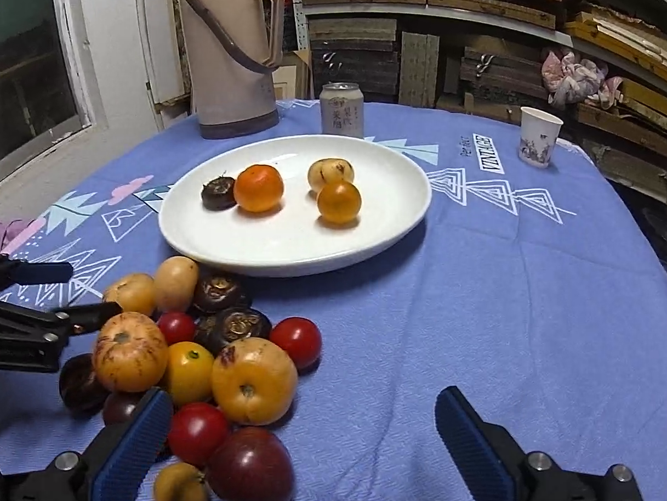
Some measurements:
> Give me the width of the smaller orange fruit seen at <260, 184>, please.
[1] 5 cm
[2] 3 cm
[1]
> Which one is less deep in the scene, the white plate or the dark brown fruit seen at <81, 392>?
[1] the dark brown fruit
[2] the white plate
[1]
